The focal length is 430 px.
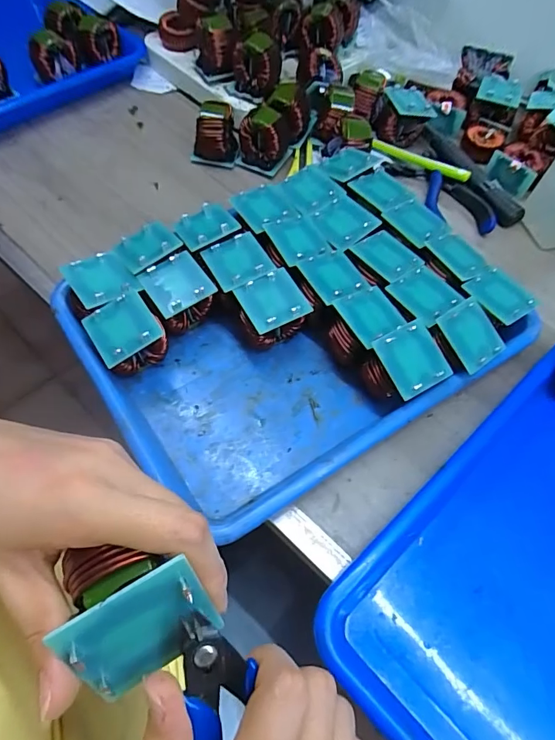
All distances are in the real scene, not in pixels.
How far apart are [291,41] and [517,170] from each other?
30.0cm

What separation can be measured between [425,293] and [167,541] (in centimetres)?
28.5

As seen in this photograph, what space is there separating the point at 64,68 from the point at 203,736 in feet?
2.110

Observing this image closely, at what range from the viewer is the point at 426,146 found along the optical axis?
529 millimetres

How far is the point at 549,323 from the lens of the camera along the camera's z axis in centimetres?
41.0

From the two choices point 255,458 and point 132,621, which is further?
point 255,458

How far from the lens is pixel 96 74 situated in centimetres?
51.5

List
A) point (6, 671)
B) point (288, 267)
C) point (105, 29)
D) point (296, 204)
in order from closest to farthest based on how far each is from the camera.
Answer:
1. point (6, 671)
2. point (288, 267)
3. point (296, 204)
4. point (105, 29)

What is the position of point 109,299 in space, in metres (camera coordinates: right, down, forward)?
(-0.123, -0.049, 0.317)

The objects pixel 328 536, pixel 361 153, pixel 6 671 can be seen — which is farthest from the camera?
pixel 361 153

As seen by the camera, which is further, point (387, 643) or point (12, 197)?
point (12, 197)

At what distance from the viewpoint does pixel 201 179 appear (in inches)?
18.83

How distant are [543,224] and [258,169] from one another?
29.1 centimetres

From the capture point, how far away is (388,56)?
54.6cm

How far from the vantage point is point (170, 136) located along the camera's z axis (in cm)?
51.2

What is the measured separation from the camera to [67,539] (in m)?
0.134

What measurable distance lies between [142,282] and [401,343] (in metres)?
0.198

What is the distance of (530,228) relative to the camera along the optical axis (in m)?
0.464

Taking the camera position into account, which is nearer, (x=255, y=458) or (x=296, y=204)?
(x=255, y=458)

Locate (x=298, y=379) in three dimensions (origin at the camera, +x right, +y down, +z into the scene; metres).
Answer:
(0.015, 0.011, 0.347)

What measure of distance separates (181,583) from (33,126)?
1.792 ft

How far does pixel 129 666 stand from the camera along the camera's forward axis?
0.451 ft

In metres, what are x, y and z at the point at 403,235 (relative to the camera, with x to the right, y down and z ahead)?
(0.106, -0.110, 0.384)
